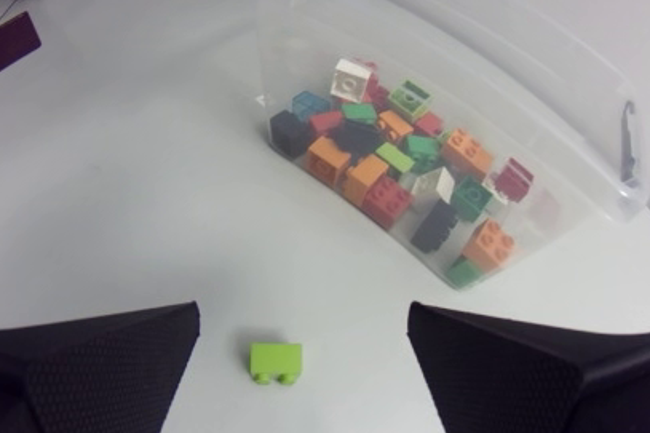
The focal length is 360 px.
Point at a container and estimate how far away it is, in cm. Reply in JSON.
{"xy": [502, 157], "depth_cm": 16.7}
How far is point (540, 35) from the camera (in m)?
0.23
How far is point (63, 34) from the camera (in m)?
0.44
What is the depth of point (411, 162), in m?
0.22
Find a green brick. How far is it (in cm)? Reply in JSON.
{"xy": [275, 355], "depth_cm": 20.9}
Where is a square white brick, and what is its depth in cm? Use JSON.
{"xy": [435, 186], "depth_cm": 22.2}
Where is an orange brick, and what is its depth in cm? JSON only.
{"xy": [462, 154], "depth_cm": 18.7}
